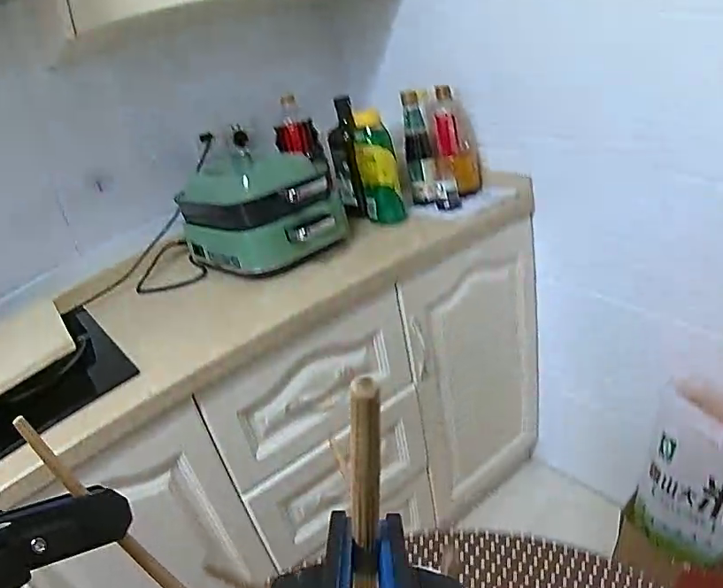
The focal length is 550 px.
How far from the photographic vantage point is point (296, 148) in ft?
3.98

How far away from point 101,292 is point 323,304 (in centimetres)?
57.9

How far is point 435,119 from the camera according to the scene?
44.02 inches

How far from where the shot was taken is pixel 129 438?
694 mm

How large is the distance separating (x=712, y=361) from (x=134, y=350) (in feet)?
3.48

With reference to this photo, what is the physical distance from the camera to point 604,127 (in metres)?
0.93

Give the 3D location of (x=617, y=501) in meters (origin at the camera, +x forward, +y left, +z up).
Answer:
(1.247, -0.680, -0.521)

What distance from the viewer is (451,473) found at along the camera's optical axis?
3.978ft

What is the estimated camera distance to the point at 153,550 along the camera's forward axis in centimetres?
74.9

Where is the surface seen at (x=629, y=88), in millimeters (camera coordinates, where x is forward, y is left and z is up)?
(849, -470, 390)

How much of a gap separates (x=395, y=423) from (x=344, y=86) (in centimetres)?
92.8

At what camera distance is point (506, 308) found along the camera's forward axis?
1.18 metres

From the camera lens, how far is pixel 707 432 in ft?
2.61

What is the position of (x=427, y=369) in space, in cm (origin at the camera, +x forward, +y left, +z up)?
(106.0, -13.0, -14.7)

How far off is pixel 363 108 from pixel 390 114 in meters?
0.11

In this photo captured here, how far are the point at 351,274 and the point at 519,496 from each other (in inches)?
33.39

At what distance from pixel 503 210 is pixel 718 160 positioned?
1.483 ft

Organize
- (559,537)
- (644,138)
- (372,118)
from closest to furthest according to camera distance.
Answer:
1. (644,138)
2. (372,118)
3. (559,537)

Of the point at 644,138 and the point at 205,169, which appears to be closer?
the point at 644,138

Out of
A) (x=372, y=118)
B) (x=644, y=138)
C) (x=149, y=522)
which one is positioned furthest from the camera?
(x=372, y=118)

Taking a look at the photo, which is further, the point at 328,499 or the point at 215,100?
the point at 215,100

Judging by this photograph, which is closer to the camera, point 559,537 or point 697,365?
point 697,365

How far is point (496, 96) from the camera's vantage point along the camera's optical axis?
1092mm
